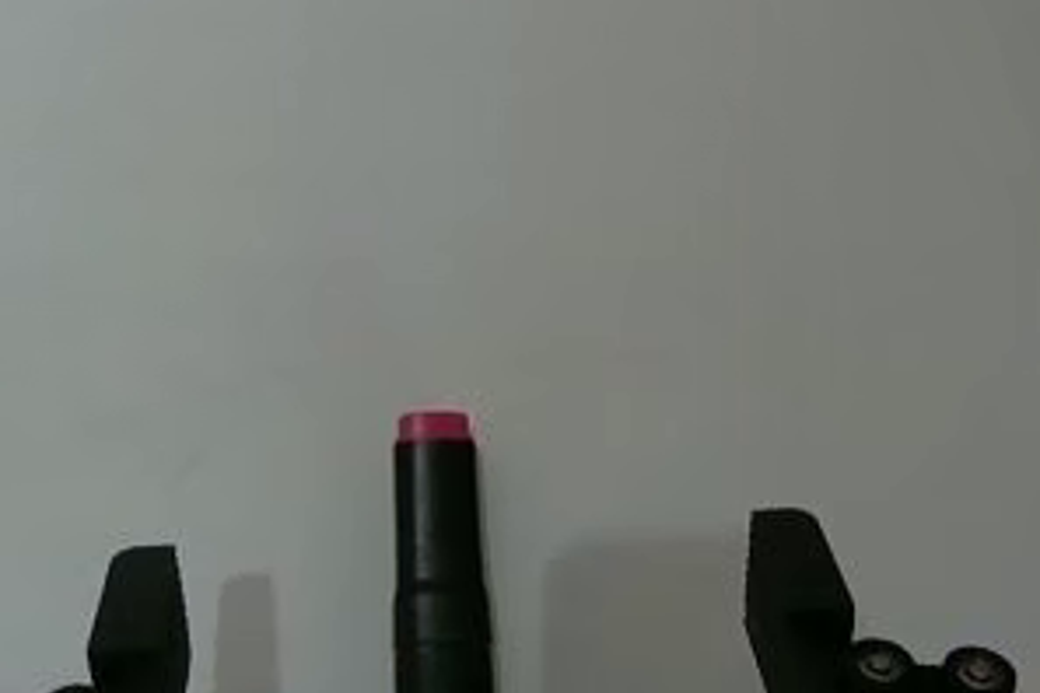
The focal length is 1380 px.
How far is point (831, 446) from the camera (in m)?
0.256
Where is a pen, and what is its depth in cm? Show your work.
Pixel: (435, 638)
Opposite edges: (393, 637), (491, 635)
Apparent span = sqrt((491 - 393)^2 + (637 - 635)^2) = 98 px
Real span ≈ 1.6 cm
Depth = focal length * real span / apparent span = 1380 * 1.6 / 98 = 22.5 cm
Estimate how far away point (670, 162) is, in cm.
27.5
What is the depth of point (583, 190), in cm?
27.1
